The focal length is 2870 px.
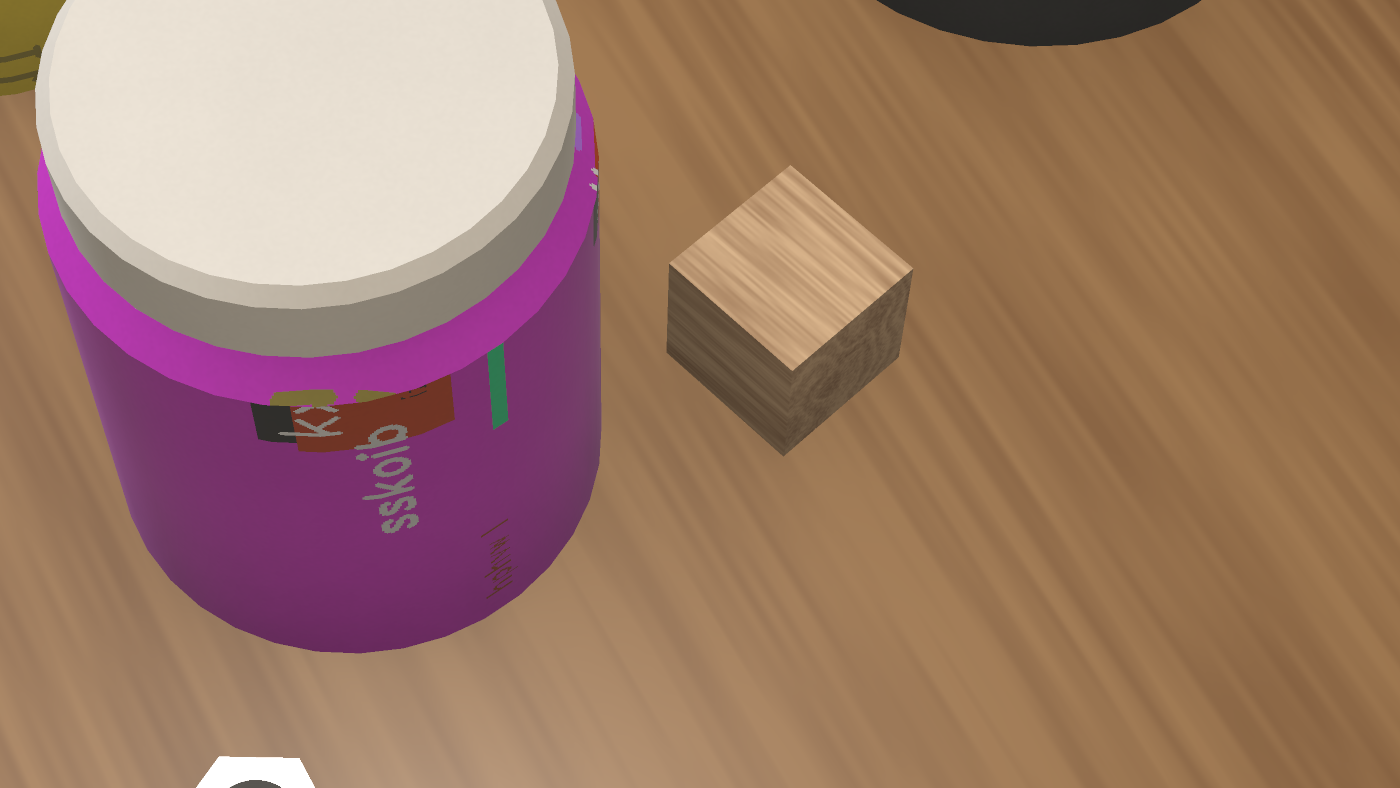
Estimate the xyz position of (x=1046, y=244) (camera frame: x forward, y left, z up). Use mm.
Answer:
(456, -55, 24)

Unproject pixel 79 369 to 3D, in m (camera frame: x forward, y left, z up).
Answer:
(0.440, 0.095, 0.004)

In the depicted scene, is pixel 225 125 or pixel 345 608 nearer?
pixel 225 125

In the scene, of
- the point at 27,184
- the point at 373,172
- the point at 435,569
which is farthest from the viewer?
the point at 27,184

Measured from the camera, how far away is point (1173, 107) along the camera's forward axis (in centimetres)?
47.0

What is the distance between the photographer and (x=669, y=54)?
18.61 inches

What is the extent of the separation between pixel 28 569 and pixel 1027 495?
5.87 inches

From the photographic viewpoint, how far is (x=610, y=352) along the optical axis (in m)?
0.444

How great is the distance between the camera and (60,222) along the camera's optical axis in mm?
359

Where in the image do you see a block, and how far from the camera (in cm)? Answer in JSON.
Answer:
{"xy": [786, 309], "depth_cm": 41.8}

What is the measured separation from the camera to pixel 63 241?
0.358m

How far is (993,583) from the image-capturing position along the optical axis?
42.5 centimetres

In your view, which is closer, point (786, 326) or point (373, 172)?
point (373, 172)

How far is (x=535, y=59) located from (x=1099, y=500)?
12.8 cm

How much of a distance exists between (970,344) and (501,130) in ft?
0.400

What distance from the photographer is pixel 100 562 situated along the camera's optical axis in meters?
0.423

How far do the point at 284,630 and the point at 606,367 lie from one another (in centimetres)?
6.8

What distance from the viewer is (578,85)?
374 mm
